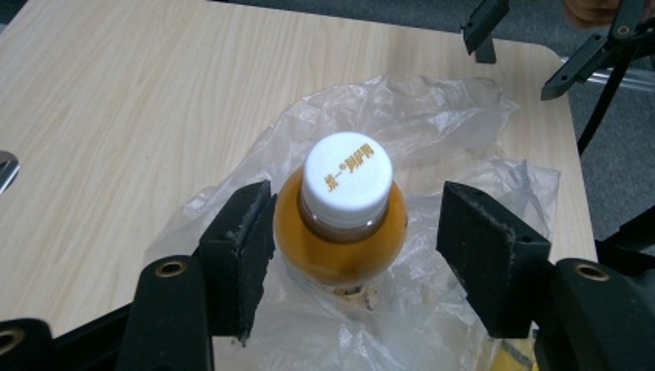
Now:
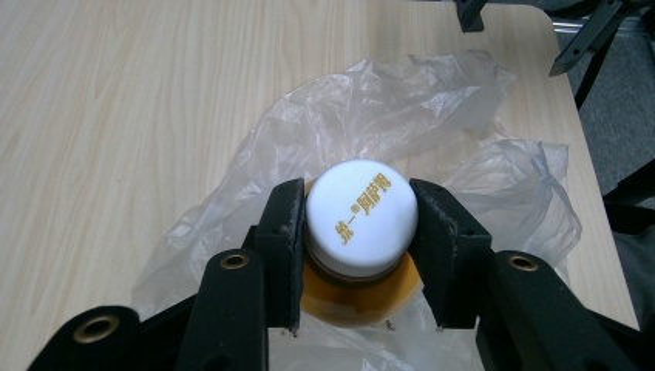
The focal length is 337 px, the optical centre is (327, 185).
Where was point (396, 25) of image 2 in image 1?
[414, 50]
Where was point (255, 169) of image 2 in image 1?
[269, 159]
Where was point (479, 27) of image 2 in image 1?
[492, 59]
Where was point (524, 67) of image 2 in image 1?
[530, 99]
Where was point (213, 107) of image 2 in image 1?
[240, 103]
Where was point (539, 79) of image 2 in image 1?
[544, 112]
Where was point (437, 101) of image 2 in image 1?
[442, 118]
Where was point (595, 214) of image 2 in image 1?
[583, 241]
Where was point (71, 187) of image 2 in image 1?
[106, 158]
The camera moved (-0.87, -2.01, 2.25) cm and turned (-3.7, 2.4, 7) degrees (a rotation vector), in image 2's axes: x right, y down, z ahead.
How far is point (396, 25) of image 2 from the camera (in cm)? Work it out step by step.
Match in image 1: (414, 50)
Lens distortion: small
With the camera's turn undone = (414, 50) rotated by (3.7, -2.4, -7) degrees = (383, 16)
Shift in x = 383 − 396 = -13 px
Pixels from centre = 383 − 327 = 56 px
Depth = (focal length × move right − pixels from centre × move ahead) ÷ shift = (337 × (-0.87) − 56 × 2.25) ÷ (-13) = (-293.19 − 126) ÷ (-13) = -419.19 ÷ (-13) = 32.2 cm
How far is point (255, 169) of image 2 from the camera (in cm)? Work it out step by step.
Match in image 1: (269, 159)
Lens distortion: small
With the camera's turn undone = (269, 159) rotated by (3.7, -2.4, -7) degrees = (250, 145)
Shift in y = 145 − 169 = -24 px
Pixels from centre = 145 − 185 = -40 px
Depth = (focal length × move down − pixels from centre × move ahead) ÷ shift = (337 × (-2.01) − (-40) × 2.25) ÷ (-24) = (-677.37 − (-90)) ÷ (-24) = -587.37 ÷ (-24) = 24.5 cm
